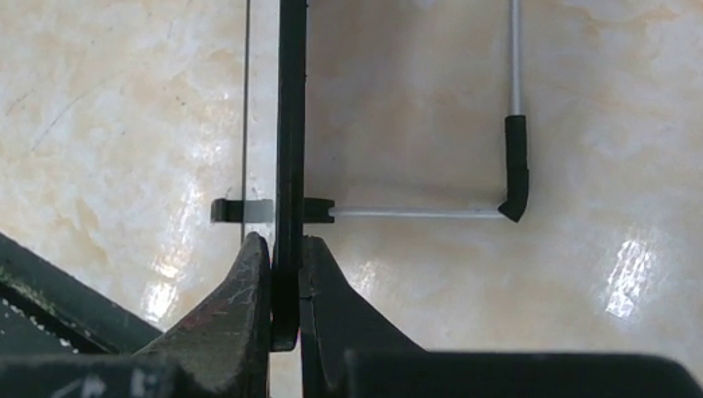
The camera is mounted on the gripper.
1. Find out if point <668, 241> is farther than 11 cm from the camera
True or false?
True
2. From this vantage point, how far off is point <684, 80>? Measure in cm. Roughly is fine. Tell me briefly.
Relative to the camera, point <684, 80> sits at a depth of 27 cm.
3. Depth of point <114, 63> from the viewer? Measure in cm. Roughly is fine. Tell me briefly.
Looking through the camera, point <114, 63> is about 38 cm away.
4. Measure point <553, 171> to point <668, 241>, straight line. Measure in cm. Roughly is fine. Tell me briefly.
Point <553, 171> and point <668, 241> are 6 cm apart.
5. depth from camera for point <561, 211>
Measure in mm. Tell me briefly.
Seen from the camera, point <561, 211> lies at a depth of 290 mm.
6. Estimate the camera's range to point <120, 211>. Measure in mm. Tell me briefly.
Point <120, 211> is at a depth of 379 mm.
